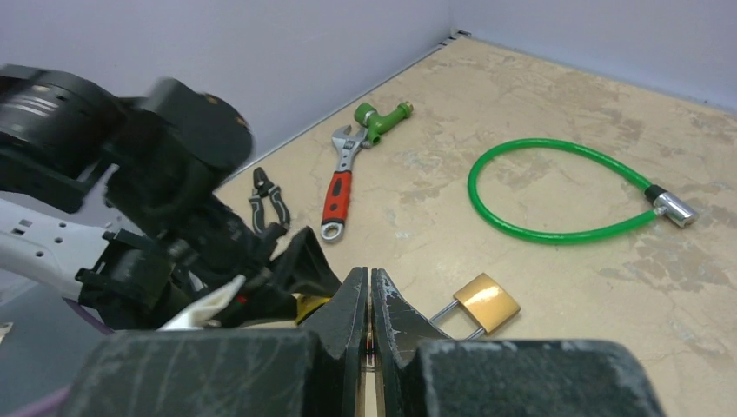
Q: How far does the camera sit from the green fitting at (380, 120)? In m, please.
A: About 0.647 metres.
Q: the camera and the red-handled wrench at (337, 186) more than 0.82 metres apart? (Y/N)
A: N
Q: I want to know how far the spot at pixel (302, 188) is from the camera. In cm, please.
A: Approximately 61.4 centimetres.
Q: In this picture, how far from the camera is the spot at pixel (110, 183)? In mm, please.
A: The spot at pixel (110, 183) sits about 259 millimetres away.
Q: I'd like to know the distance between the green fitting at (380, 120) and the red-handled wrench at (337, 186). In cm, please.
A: 15.3 centimetres or so.
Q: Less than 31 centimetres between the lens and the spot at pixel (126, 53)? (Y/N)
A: N
